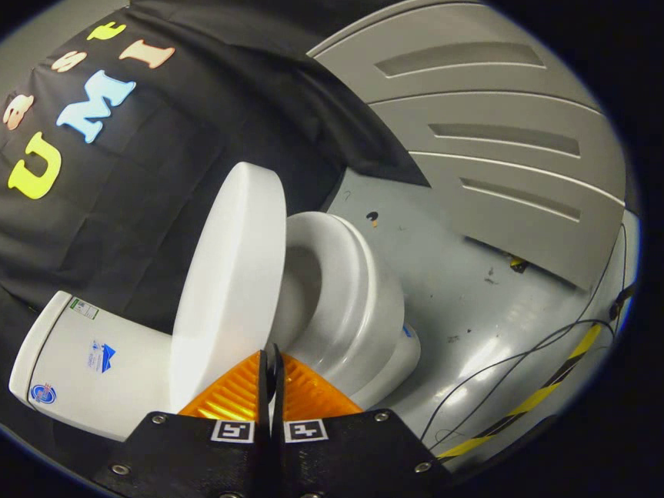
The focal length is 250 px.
Prompt: Find out if the surface at x=411, y=107 is farther than 20 cm from the camera
(A) Yes (B) No
Response: (A) Yes

Prompt: I'm trying to figure out if the tank located at x=98, y=362 or the black cloth located at x=145, y=192 is closer to the camera. Which?
(A) the black cloth (B) the tank
Response: (B) the tank

Prompt: what is distance of the surface at x=471, y=221 to the camera
(A) 135 cm (B) 49 cm (C) 30 cm (D) 82 cm
Response: (B) 49 cm

Prompt: distance from camera to the surface at x=181, y=209?
(A) 274 cm (B) 166 cm (C) 451 cm (D) 101 cm
Response: (D) 101 cm

Prompt: Could you estimate how far the surface at x=141, y=359 is from the camera?
(A) 35 cm (B) 21 cm (C) 8 cm (D) 13 cm
Response: (A) 35 cm

Prompt: At what distance from the camera does the surface at x=315, y=123 appear?
(A) 193 cm (B) 116 cm
Response: (B) 116 cm

Prompt: Between the surface at x=180, y=226 and the black cloth located at x=145, y=192, how far is it?
(A) 107 cm (B) 27 cm (C) 54 cm
Response: (B) 27 cm

Prompt: What's the length of the vector from the surface at x=315, y=123 to the tank located at x=98, y=362?
(A) 79 cm (B) 44 cm (C) 141 cm (D) 252 cm
Response: (C) 141 cm

